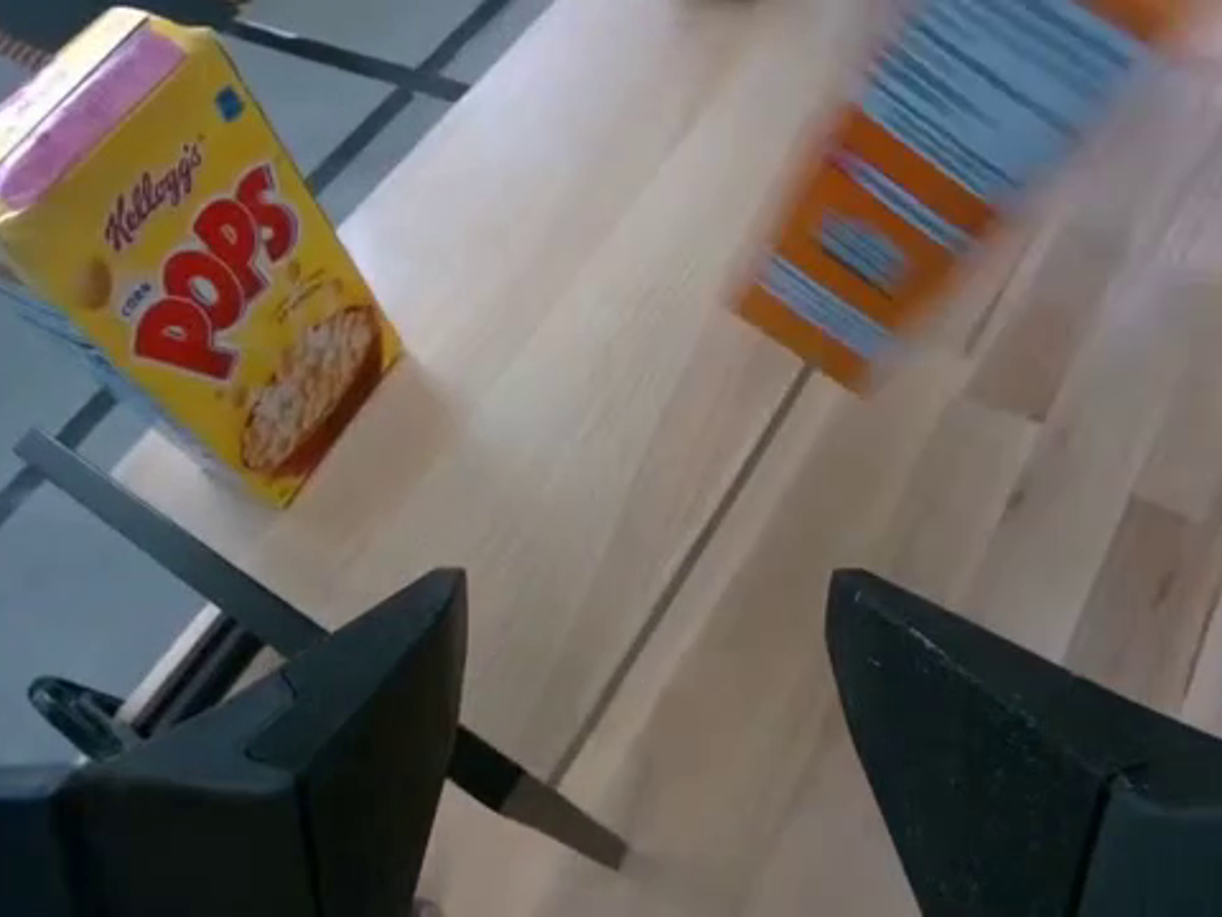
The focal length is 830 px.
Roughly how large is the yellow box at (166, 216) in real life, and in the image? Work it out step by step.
Actual size: about 12.6 cm
Endpoints: (22, 93), (370, 391)
Size in pixels = sqrt((370 - 22)^2 + (391 - 93)^2) = 458 px
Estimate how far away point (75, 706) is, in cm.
36.3
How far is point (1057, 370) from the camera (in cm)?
40.6
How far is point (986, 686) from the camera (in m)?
0.072
